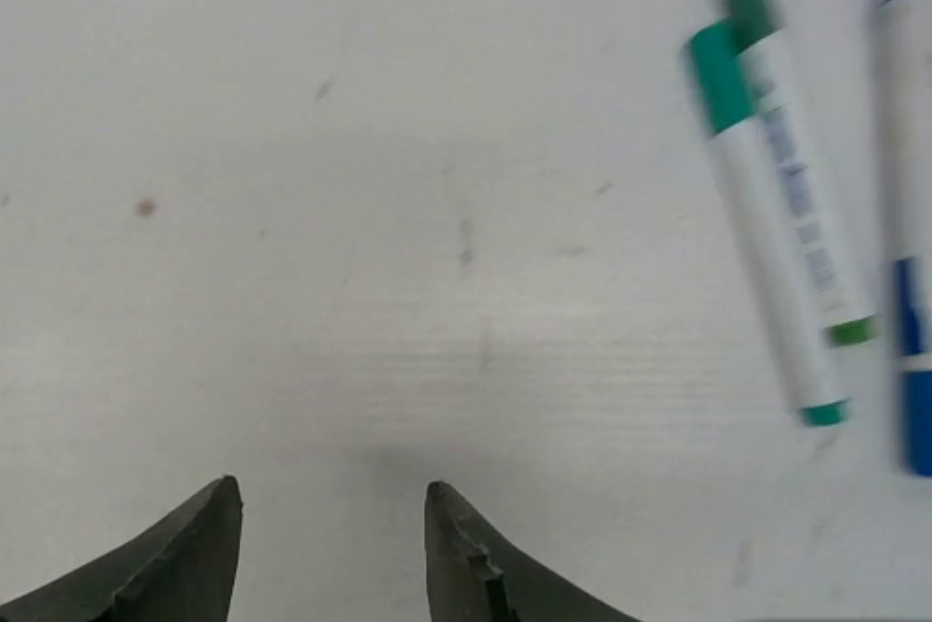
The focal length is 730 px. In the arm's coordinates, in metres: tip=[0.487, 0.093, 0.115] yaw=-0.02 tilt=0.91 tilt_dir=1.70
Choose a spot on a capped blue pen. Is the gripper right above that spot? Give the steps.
Capped blue pen: at (914, 224)
Where the gripper would land: (395, 471)
Offset right in the picture ≈ 0.154 m
Offset up in the picture ≈ 0.074 m
Picture right, in the arm's axes = (cos(yaw), sin(yaw)) = (cos(-0.02), sin(-0.02)) = (1.000, -0.020)
Picture up, in the arm's axes = (-sin(yaw), cos(yaw)) = (0.020, 1.000)
Move = offset right × picture right + offset up × picture up = 0.154 × (1.000, -0.020) + 0.074 × (0.020, 1.000) = (0.155, 0.071) m
New position = tip + move = (0.487, 0.093) + (0.155, 0.071) = (0.642, 0.164) m
Length of the move = √(0.155² + 0.071²) = 0.170 m
Lined up (within 0.02 m)? 0.170 ≥ 0.02, so no
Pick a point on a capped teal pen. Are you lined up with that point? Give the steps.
Capped teal pen: at (776, 205)
Where the gripper would land: (395, 471)
Offset right in the picture ≈ 0.117 m
Offset up in the picture ≈ 0.082 m
Picture right, in the arm's axes = (cos(yaw), sin(yaw)) = (cos(-0.02), sin(-0.02)) = (1.000, -0.020)
Picture up, in the arm's axes = (-sin(yaw), cos(yaw)) = (0.020, 1.000)
Move = offset right × picture right + offset up × picture up = 0.117 × (1.000, -0.020) + 0.082 × (0.020, 1.000) = (0.119, 0.080) m
New position = tip + move = (0.487, 0.093) + (0.119, 0.080) = (0.606, 0.173) m
Length of the move = √(0.119² + 0.080²) = 0.143 m
Lined up (within 0.02 m)? 0.143 ≥ 0.02, so no
